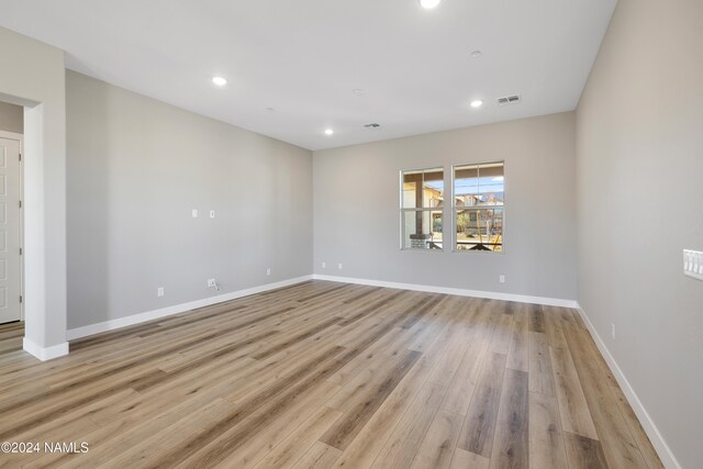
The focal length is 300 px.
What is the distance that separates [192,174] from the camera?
4488 millimetres

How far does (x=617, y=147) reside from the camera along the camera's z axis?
7.67 feet

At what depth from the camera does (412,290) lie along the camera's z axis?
572cm

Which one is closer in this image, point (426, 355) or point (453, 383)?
point (453, 383)

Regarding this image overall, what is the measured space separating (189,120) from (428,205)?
4.28 meters

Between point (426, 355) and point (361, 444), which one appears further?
point (426, 355)

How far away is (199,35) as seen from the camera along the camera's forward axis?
2715 mm

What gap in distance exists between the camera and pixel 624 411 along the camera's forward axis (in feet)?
6.53

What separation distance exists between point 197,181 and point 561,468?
498 cm

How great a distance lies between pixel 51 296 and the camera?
2814 mm

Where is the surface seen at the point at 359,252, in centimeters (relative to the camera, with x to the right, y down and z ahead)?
(18, 38, 641)

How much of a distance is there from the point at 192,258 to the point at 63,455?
10.3 feet

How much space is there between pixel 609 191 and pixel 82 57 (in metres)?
5.18

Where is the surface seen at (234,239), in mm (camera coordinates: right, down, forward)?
(-2017, 95, 5156)

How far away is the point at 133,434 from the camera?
1.77 meters

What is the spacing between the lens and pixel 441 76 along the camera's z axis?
344 centimetres

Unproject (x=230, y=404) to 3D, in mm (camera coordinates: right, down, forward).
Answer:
(-843, 1183, 2078)

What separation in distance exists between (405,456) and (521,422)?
82 centimetres

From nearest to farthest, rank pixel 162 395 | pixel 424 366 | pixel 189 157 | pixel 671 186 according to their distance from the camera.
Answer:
pixel 671 186
pixel 162 395
pixel 424 366
pixel 189 157

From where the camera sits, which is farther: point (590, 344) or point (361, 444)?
point (590, 344)

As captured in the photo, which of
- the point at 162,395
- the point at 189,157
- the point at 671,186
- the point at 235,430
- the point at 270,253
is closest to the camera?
the point at 671,186

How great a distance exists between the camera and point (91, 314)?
346 cm

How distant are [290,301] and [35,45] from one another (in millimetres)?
4050
